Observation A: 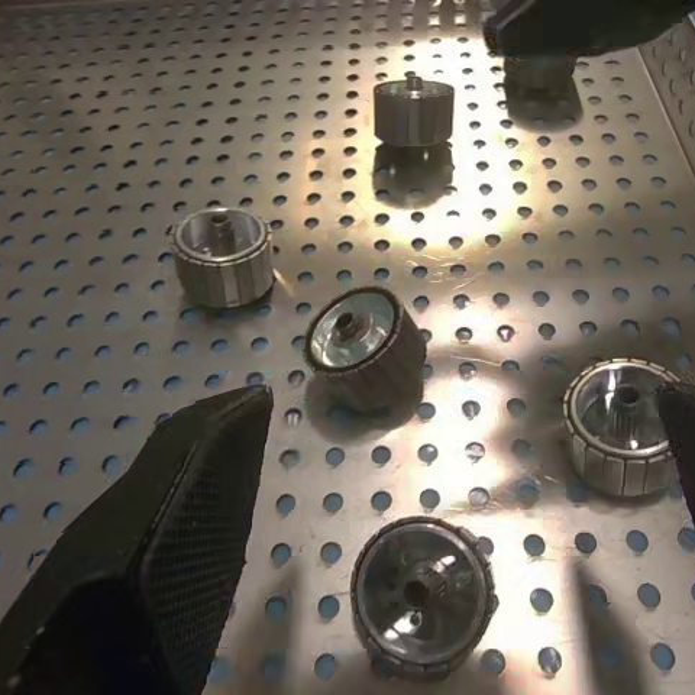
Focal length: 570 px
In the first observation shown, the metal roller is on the left.
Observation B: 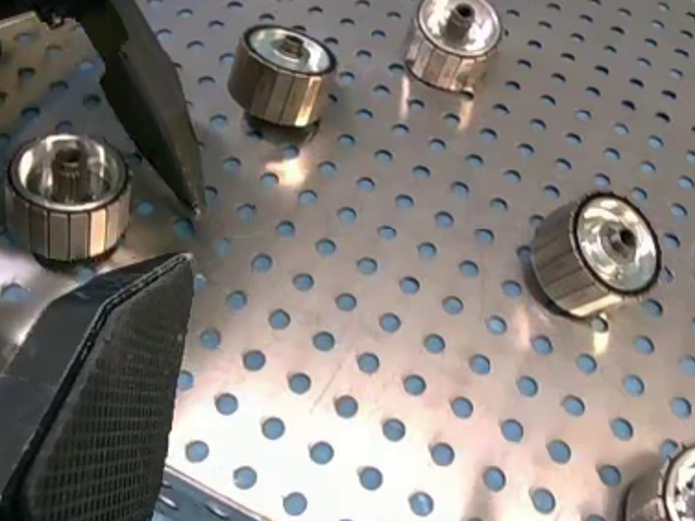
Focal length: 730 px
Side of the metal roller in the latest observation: left.
